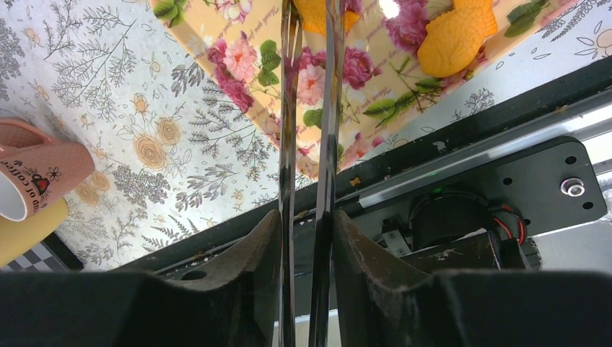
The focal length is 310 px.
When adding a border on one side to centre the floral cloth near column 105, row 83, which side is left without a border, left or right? right
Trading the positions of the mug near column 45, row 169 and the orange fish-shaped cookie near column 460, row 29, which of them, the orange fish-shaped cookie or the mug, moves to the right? the mug
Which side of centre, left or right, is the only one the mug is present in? left
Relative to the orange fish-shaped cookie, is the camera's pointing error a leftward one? yes
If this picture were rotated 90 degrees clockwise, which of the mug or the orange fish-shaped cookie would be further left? the mug
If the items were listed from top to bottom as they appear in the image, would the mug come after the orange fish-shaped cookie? yes
